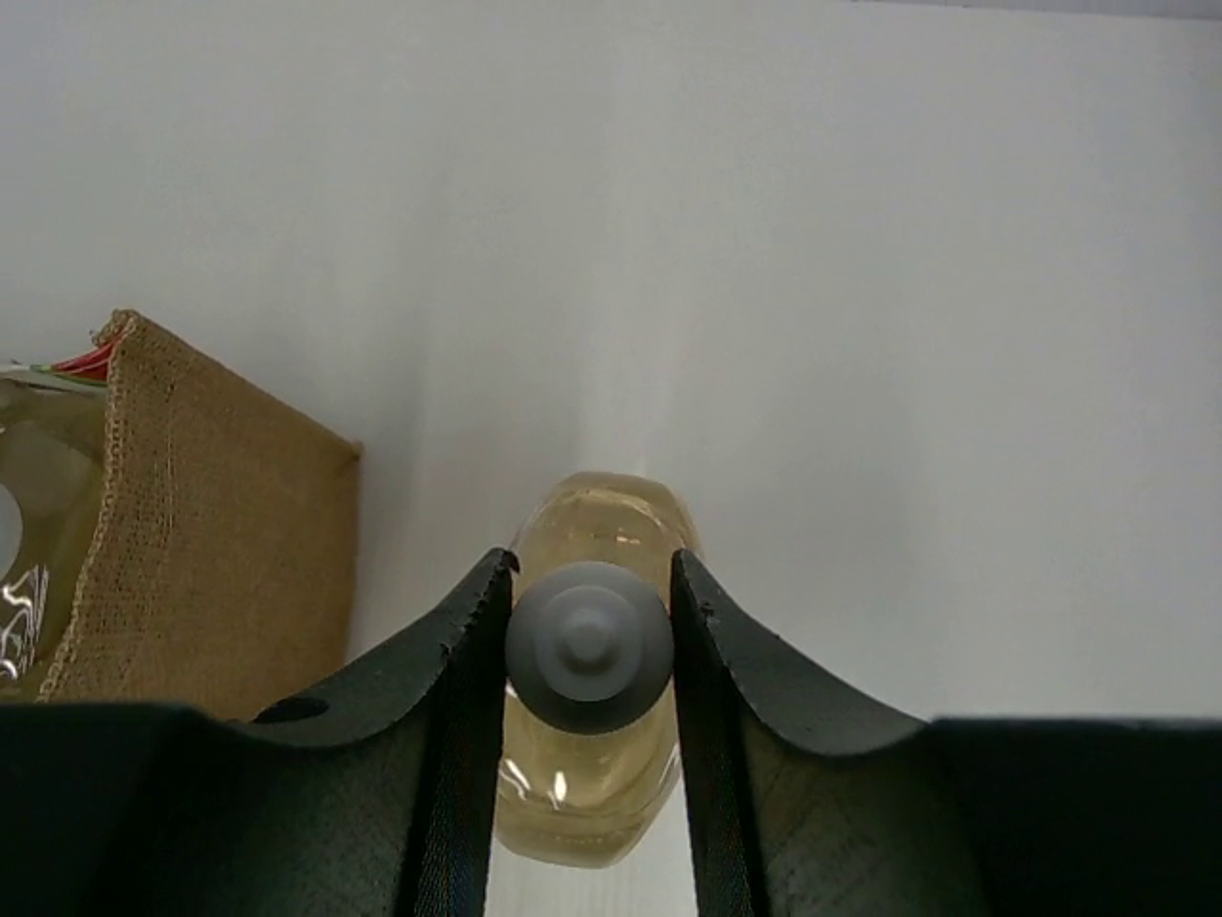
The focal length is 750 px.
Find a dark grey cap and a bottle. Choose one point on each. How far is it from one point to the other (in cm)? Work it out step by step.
Dark grey cap: pixel (587, 640), depth ≈ 11.5 cm
Bottle: pixel (579, 793), depth ≈ 15.8 cm
Difference across the image ≈ 4.3 cm
Depth difference = 15.8 - 11.5 = 4.3 cm
Distance = sqrt(difference across the image^2 + depth difference^2) = sqrt(4.3^2 + 4.3^2) = 6.1 cm
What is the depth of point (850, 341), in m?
0.346
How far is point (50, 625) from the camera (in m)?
0.171
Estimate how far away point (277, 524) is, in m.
0.254
